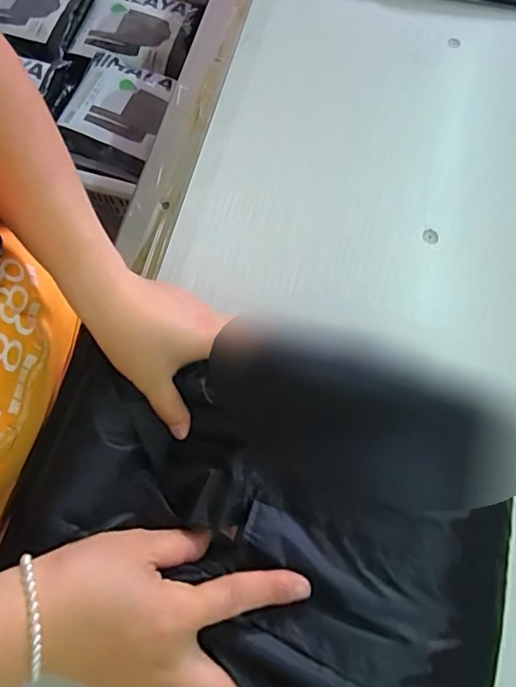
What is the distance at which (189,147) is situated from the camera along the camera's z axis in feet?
1.599

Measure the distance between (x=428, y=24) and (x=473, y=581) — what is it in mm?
521

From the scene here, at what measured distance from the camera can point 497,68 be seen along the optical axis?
1.733 ft

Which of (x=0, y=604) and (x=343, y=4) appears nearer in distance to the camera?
(x=0, y=604)

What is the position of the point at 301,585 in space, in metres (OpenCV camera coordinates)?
(0.022, 0.127, 0.351)

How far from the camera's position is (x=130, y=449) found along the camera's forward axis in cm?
36.6

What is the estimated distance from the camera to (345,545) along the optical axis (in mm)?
359

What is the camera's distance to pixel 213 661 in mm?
344

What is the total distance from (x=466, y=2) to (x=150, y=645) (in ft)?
2.142

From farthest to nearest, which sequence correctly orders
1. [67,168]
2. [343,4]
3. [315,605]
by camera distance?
[343,4] → [315,605] → [67,168]

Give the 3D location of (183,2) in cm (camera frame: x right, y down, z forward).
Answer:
(-16.7, -77.1, 99.7)

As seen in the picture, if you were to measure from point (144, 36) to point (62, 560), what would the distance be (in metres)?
1.012

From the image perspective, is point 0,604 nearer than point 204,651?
Yes

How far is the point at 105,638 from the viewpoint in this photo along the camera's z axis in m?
0.314

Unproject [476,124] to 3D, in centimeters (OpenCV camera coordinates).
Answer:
(23.6, -24.1, 53.1)

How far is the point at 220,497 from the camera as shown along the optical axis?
369 mm

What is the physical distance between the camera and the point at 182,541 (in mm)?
368

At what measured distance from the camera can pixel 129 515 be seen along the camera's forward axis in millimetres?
364

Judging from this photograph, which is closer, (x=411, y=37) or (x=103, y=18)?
(x=411, y=37)

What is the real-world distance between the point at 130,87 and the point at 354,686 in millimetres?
958

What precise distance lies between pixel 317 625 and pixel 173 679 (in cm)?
8.2

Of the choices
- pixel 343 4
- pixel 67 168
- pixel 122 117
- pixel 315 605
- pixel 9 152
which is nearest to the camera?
pixel 9 152

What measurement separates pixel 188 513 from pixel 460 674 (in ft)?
0.550
